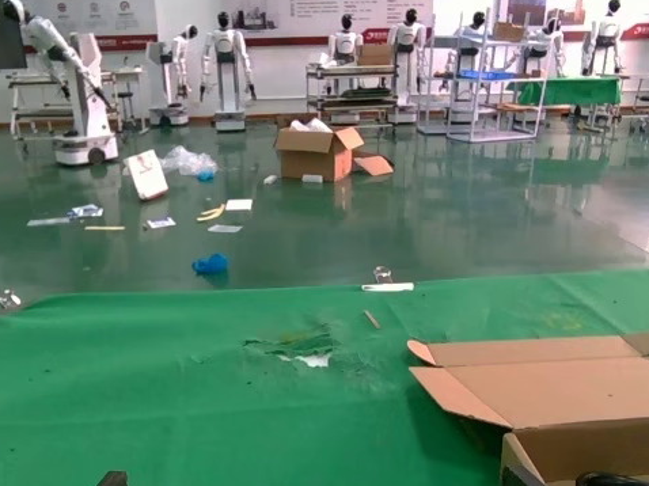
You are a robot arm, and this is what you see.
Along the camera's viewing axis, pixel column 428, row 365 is 56.5 centimeters out.
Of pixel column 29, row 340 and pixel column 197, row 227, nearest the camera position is pixel column 29, row 340.
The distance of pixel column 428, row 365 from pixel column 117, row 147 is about 517.2 centimeters.
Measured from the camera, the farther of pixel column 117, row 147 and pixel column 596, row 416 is pixel column 117, row 147.
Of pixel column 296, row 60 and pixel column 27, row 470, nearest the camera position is pixel column 27, row 470.
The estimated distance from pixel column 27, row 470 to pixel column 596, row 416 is 46.6 centimeters.
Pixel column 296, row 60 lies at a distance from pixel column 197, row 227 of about 327.3 centimeters.
